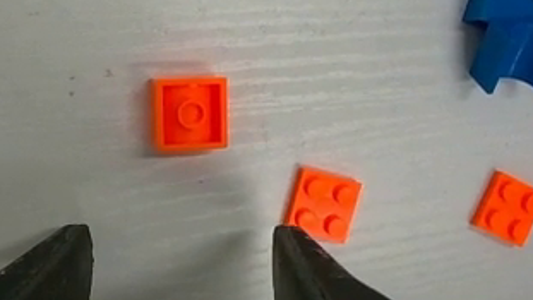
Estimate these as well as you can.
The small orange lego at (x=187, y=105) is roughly 1.6 cm across.
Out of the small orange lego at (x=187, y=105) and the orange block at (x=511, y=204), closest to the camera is the small orange lego.
